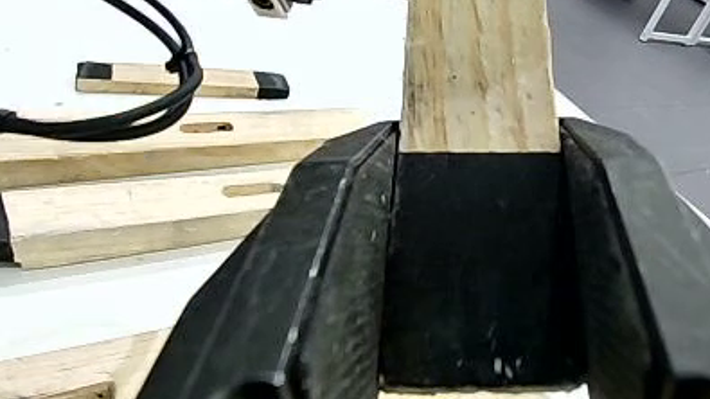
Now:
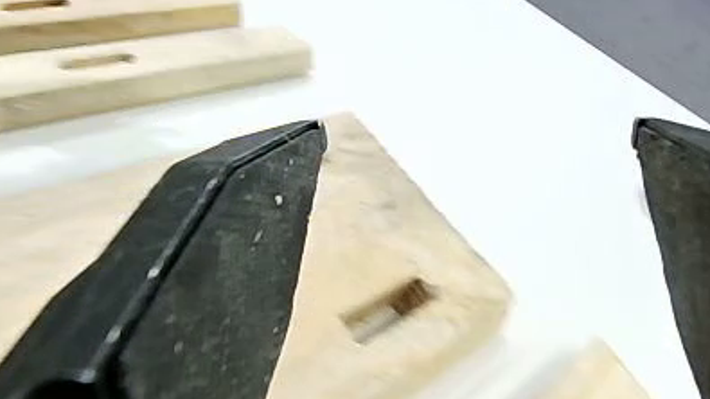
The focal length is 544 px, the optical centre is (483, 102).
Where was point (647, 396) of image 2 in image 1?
out of view
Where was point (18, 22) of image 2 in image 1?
[194, 144]
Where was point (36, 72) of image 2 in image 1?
[202, 196]
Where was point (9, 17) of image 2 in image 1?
[187, 138]
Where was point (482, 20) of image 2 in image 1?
hidden
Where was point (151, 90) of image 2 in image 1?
hidden
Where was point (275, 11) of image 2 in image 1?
hidden
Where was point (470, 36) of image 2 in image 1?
hidden
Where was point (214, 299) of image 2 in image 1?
on the gripper
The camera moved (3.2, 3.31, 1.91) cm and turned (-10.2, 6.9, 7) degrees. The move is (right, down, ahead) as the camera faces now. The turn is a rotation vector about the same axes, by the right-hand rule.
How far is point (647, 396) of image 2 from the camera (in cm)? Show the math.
Match in image 1: out of view, so can't triangulate
Depth by eye ≈ 21.6 cm
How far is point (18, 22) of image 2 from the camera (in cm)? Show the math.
Match in image 1: (194, 144)
Lens distortion: small
Without the rotation = (194, 144) rotated by (10.2, -6.9, -7) degrees = (107, 88)
Disparity in x = 107 - 18 = 89 px
Pixels from centre = 107 - 483 = -376 px
Depth = (focal length · move right - pixels from centre · move ahead) / disparity = (544 · 3.2 - (-376) · 1.91) / 89 = (1740.8 - (-718.16)) / 89 = 2458.96 / 89 = 27.6 cm
